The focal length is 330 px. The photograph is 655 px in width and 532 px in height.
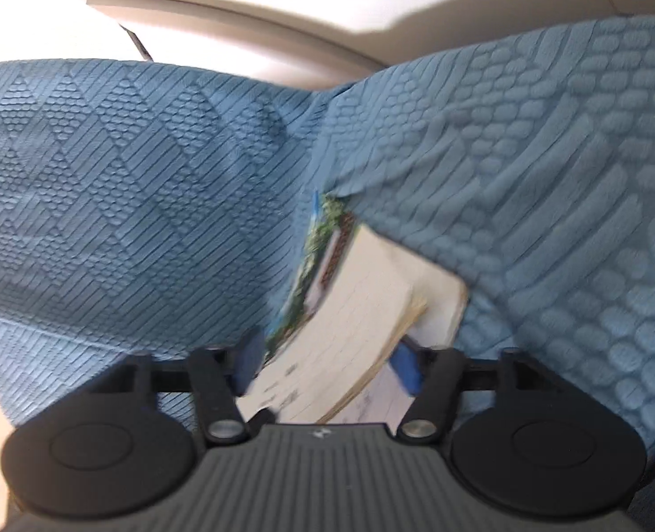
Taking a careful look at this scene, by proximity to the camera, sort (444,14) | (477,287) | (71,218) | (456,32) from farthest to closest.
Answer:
(71,218)
(456,32)
(444,14)
(477,287)

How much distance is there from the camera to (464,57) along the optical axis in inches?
5.69

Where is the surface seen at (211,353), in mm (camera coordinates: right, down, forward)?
(-34, 26, 91)

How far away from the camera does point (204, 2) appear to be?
28.0cm

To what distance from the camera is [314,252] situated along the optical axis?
0.928 feet

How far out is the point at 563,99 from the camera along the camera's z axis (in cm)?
9.1

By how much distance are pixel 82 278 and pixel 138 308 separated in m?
0.08

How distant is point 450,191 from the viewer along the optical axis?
0.505 ft

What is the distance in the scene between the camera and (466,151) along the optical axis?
5.64 inches

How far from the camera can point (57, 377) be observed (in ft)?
1.22

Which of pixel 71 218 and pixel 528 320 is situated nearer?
pixel 528 320

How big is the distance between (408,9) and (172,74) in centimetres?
25.0

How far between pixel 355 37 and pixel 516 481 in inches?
17.30

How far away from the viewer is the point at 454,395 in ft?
0.23

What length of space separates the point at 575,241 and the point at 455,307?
0.206ft

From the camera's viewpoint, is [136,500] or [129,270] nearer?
[136,500]

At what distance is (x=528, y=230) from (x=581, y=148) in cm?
3.9

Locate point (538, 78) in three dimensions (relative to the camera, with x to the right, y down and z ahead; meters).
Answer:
(0.090, -0.078, 0.101)

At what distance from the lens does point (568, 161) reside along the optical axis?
9.2cm

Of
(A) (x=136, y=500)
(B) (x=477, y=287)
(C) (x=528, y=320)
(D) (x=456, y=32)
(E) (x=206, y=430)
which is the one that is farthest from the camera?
(D) (x=456, y=32)

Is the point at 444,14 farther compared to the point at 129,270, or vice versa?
the point at 129,270

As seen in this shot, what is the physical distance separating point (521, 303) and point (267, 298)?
32.7 cm

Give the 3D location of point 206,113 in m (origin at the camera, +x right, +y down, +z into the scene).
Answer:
(-0.128, -0.161, 0.305)
